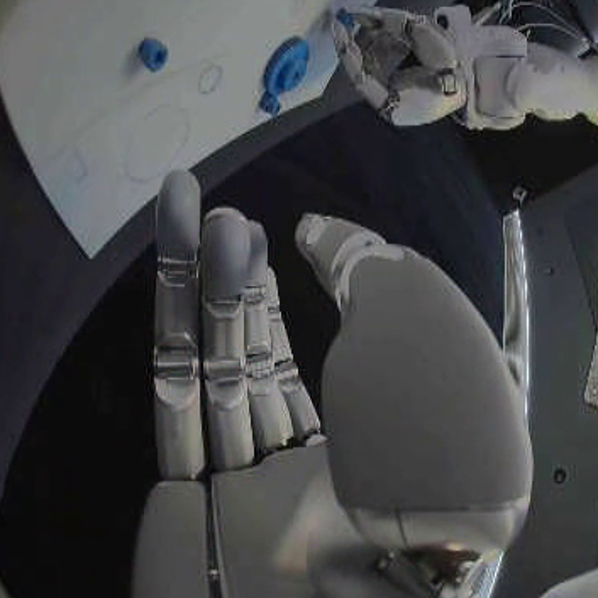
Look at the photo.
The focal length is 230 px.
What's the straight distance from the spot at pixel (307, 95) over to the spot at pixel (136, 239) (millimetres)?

301 mm

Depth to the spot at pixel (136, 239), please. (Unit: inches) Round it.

9 in

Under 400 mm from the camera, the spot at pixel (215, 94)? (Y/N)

Y

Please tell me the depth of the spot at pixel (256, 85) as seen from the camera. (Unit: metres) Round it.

0.21 m

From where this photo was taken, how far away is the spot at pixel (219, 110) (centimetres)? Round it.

20 cm

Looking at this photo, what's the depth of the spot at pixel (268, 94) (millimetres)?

224 mm

